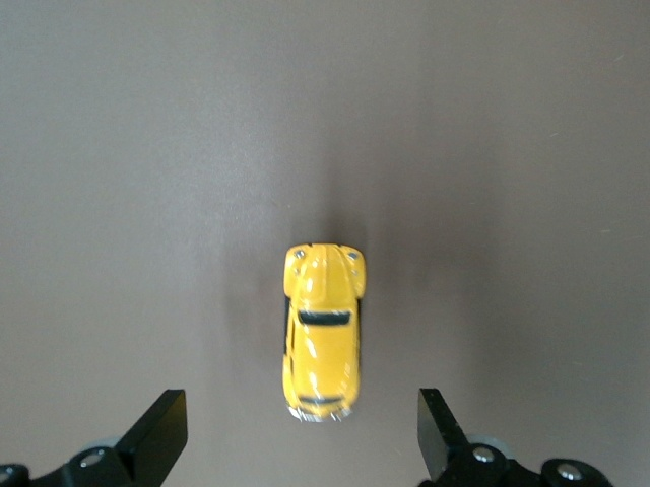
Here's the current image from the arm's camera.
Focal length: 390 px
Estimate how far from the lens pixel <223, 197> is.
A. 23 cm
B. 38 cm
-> A. 23 cm
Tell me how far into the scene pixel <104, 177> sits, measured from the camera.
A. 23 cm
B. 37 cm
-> A. 23 cm
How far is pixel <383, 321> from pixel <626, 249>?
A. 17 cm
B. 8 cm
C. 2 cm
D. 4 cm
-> A. 17 cm
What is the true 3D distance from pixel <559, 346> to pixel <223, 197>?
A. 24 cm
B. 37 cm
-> A. 24 cm
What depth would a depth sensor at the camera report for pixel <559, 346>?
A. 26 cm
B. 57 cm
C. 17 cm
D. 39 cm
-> A. 26 cm
